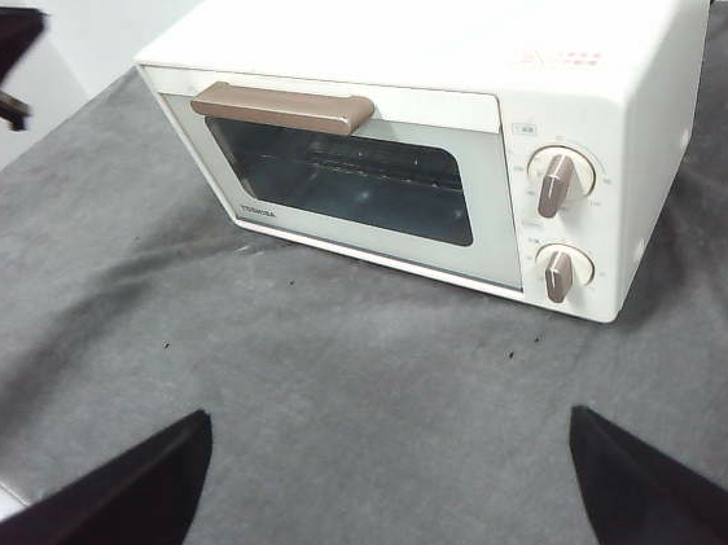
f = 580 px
<question>Would the oven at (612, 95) remain out ahead of the end effector after it moves 10 cm forward? Answer yes or no.</question>
<answer>Yes</answer>
<question>Please tell me how far I should go up or down in the gripper's frame to center on the oven. Reply in plain English.</question>
<answer>Looks like 5.7 cm up.</answer>
<question>Determine the left-right offset of the oven from the fingertips. Reply in plain English.</question>
<answer>Looks like 10.3 cm right.</answer>
